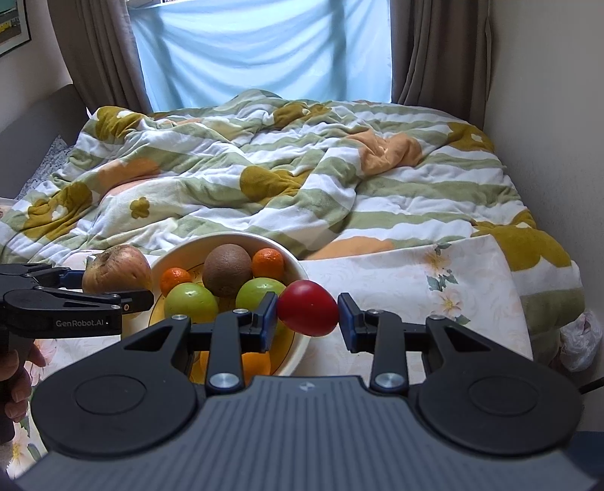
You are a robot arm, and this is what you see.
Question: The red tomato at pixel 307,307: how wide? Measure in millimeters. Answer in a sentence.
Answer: Width-wise, the red tomato at pixel 307,307 comes in at 30 millimeters.

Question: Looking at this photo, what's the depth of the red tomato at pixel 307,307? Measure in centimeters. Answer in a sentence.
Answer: From the viewpoint of this photo, the red tomato at pixel 307,307 is 12.4 centimeters away.

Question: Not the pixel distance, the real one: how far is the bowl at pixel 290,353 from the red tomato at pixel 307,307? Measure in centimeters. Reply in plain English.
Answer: Straight-line distance, the bowl at pixel 290,353 to the red tomato at pixel 307,307: 11.6 centimeters.

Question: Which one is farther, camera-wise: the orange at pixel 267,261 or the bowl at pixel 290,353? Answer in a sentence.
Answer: Measured from the camera, the farther of the orange at pixel 267,261 and the bowl at pixel 290,353 is the orange.

